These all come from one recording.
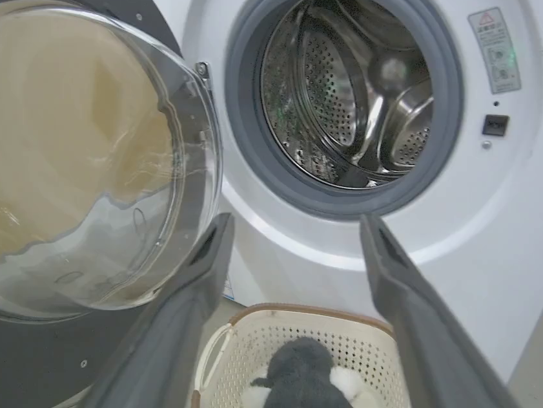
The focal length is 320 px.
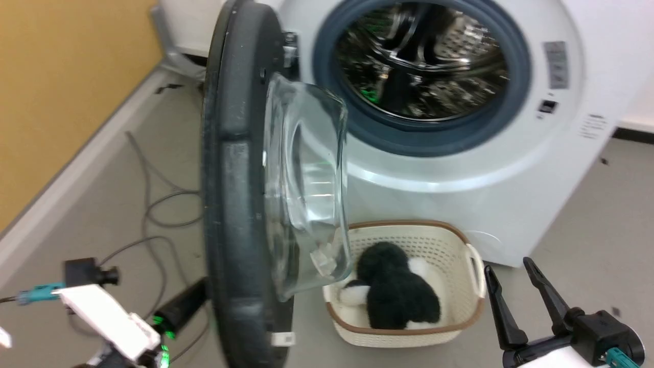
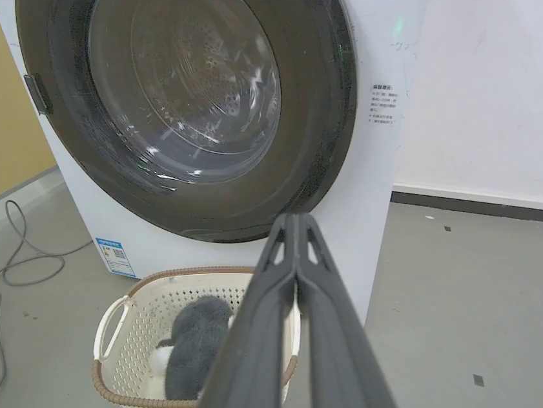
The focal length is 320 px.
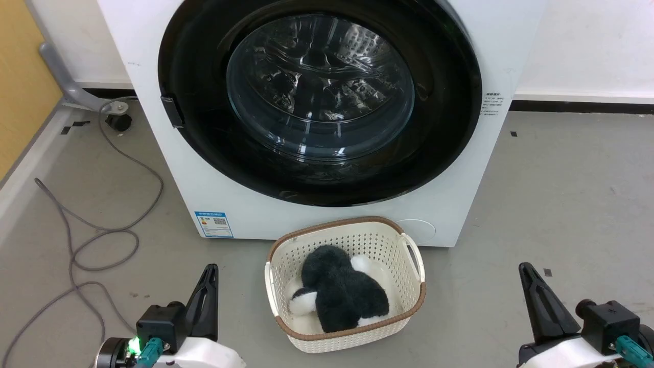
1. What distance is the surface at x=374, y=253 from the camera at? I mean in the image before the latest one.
505 mm
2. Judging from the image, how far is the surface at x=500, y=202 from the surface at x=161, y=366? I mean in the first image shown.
394 mm
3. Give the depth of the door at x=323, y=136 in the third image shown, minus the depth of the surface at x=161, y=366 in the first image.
315 mm
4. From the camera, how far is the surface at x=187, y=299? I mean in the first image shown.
79 mm
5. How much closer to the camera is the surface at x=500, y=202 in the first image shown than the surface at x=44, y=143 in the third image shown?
799 mm
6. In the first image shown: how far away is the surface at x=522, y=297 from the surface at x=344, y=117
570 mm
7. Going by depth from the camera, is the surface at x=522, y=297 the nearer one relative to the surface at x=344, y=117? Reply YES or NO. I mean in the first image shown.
YES
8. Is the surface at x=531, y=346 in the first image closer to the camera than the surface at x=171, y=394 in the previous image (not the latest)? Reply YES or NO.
NO
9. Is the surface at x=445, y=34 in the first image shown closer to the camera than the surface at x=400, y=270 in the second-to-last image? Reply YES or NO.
YES
